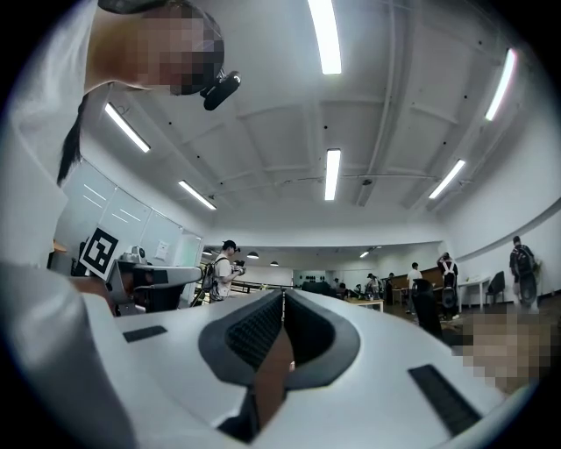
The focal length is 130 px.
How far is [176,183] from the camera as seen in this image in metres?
3.434

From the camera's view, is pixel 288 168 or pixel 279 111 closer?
pixel 279 111

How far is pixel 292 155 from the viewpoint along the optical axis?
282.2cm

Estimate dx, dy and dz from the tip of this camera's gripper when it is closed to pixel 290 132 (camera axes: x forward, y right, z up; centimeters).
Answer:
(222.5, 16.1, 189.5)

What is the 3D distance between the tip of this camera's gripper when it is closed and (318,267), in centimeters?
531.2

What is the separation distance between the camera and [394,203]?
11.080 ft

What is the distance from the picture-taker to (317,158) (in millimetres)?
2719

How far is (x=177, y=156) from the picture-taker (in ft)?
8.557

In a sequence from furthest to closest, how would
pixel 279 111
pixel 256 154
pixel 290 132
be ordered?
pixel 256 154, pixel 290 132, pixel 279 111

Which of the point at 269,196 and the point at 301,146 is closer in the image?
the point at 301,146

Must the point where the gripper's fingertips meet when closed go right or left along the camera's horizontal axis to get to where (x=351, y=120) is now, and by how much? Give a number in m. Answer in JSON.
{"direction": "right", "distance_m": 1.222}

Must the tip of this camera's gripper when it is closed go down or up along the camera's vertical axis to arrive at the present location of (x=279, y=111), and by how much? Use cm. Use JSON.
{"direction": "up", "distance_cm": 208.8}

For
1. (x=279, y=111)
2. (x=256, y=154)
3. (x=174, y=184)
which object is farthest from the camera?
(x=174, y=184)

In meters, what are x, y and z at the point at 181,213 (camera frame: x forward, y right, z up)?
(3.647, -3.285, 0.368)

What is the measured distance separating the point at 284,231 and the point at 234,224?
1861 millimetres

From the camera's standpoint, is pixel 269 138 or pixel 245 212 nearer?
pixel 269 138

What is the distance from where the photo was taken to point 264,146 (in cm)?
267.3

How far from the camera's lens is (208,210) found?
15.350ft

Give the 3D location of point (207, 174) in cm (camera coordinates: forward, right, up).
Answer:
(329.5, -212.6, 143.2)

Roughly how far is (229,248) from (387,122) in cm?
345.9

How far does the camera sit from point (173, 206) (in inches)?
133.56

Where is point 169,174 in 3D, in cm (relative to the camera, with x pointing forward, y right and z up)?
(316.8, -345.7, 152.8)

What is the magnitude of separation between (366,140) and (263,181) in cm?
270.0

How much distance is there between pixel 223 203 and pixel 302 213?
2.892m

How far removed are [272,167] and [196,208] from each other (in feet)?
10.191

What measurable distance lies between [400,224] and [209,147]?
550.7cm

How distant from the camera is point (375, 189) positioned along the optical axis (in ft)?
10.245
